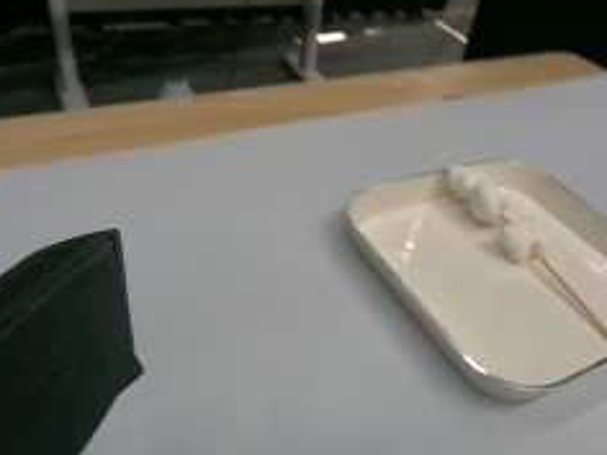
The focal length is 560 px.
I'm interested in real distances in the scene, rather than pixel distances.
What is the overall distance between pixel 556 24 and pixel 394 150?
0.944m

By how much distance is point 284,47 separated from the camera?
2.213m

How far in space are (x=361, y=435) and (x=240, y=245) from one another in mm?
126

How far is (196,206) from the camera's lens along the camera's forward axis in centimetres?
32.7

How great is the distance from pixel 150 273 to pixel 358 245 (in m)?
0.106

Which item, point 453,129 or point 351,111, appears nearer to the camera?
point 453,129

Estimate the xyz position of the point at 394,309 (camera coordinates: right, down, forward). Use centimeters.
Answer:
(4.6, 4.1, 27.7)

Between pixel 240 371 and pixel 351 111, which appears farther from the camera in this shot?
pixel 351 111

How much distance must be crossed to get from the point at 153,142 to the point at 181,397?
23.3 centimetres

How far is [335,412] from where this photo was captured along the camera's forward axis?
229mm

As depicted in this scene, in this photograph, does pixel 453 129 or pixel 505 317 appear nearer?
pixel 505 317

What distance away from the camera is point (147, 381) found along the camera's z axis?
0.769 feet

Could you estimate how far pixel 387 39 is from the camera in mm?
2429

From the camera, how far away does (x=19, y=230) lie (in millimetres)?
299

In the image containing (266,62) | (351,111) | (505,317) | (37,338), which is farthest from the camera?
(266,62)

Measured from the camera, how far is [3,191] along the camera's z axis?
12.70 inches

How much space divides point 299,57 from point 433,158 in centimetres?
174.1

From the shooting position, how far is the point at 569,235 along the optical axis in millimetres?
334

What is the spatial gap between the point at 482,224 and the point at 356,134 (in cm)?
12.3

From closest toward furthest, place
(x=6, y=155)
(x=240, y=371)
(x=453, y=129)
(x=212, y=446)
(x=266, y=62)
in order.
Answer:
1. (x=212, y=446)
2. (x=240, y=371)
3. (x=6, y=155)
4. (x=453, y=129)
5. (x=266, y=62)

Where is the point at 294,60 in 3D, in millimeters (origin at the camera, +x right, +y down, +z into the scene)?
(-29, -619, 2084)

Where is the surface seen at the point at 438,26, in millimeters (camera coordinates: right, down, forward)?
(656, -971, 2660)

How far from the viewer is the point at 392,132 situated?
0.419m
